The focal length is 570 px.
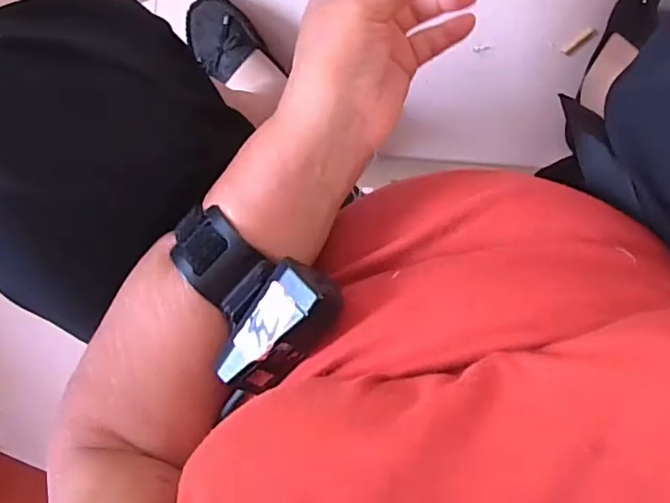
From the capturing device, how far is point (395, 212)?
31.6 cm

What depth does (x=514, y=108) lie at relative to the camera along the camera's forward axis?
2.049 feet

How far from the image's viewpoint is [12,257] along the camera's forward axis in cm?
28.8

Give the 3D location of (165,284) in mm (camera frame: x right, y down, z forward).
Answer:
(-87, 17, 280)

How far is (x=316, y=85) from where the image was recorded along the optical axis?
273mm

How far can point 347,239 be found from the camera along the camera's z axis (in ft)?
1.027

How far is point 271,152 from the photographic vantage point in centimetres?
27.7

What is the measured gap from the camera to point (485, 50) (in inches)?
23.64

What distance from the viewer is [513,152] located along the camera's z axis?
64.3 centimetres

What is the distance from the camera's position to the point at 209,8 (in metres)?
0.588
